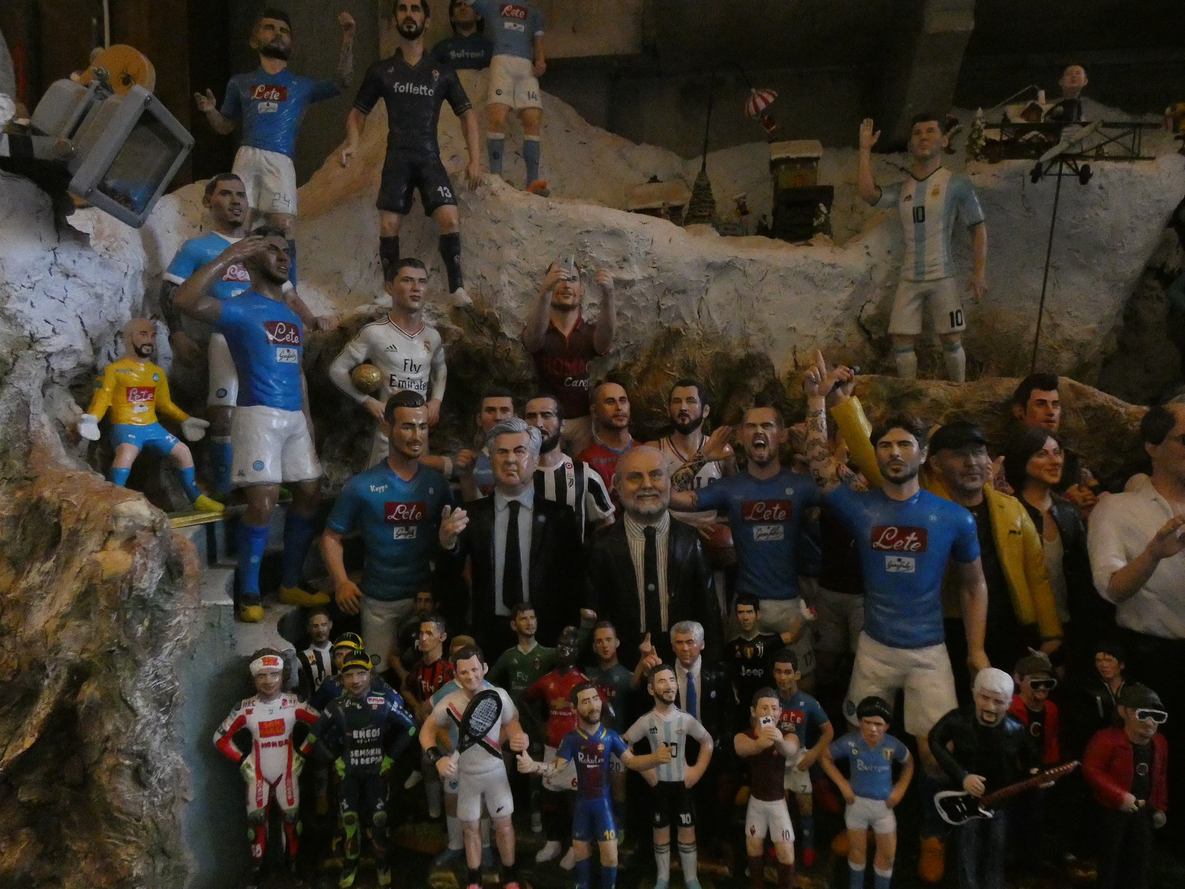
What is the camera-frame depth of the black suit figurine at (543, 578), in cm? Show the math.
Opposite edges: (492, 492), (492, 664)
Actual size parallel to the image plane: about 15.2 cm
Apparent size = 664 - 492 = 172 px
Focal length: about 860 px
Depth = focal length * actual size / apparent size = 860 * 15.2 / 172 = 76.0 cm
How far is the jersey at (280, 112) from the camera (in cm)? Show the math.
Opposite edges: (237, 74), (330, 97)
Actual size parallel to the image plane: about 12.4 cm
Apparent size = sqrt((330 - 237)^2 + (97 - 74)^2) = 96 px
Depth = focal length * actual size / apparent size = 860 * 12.4 / 96 = 111.1 cm
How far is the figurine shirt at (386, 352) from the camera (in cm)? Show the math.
Opposite edges: (329, 367), (446, 367)
Actual size parallel to the image plane: about 13.7 cm
Apparent size = 446 - 329 = 117 px
Depth = focal length * actual size / apparent size = 860 * 13.7 / 117 = 100.7 cm
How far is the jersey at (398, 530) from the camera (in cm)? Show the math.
Opposite edges: (421, 465), (376, 599)
Actual size parallel to the image plane: about 13.7 cm
Apparent size = sqrt((421 - 376)^2 + (599 - 465)^2) = 141 px
Depth = focal length * actual size / apparent size = 860 * 13.7 / 141 = 83.6 cm
